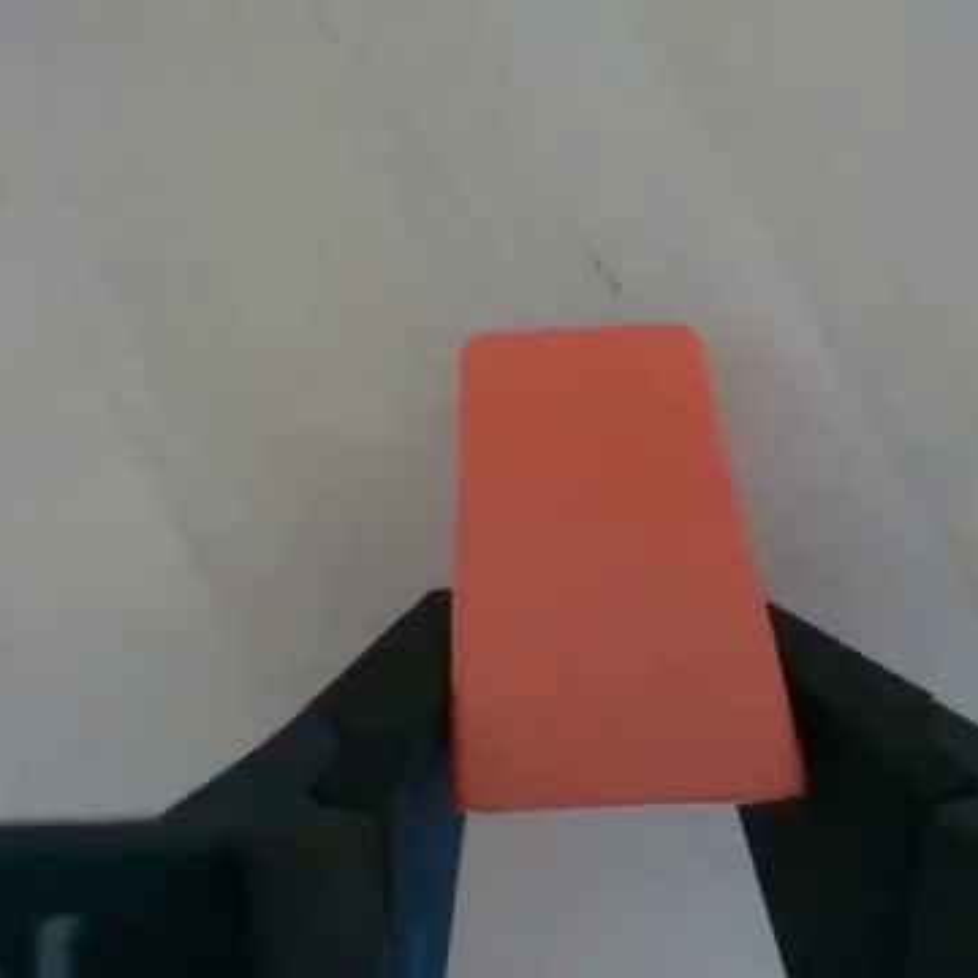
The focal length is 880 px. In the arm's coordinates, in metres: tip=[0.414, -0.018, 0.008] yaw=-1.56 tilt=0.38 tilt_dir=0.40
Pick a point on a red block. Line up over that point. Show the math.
Red block: pixel (601, 571)
Where the gripper would land: (601, 636)
Offset right in the picture ~ 0.001 m
Offset up in the picture ~ 0.011 m
Picture right, in the arm's axes = (cos(yaw), sin(yaw)) = (cos(-1.56), sin(-1.56)) = (0.011, -1.000)
Picture up, in the arm's axes = (-sin(yaw), cos(yaw)) = (1.000, 0.011)
Move = offset right * picture right + offset up * picture up = 0.001 * (0.011, -1.000) + 0.011 * (1.000, 0.011) = (0.011, -0.001) m
Goal = tip + move = (0.414, -0.018) + (0.011, -0.001) = (0.425, -0.019) m
Length of the move = sqrt(0.011**2 + (-0.001)**2) = 0.011 m
Lined up before the move (within 0.02 m)? 0.011 < 0.02, so yes
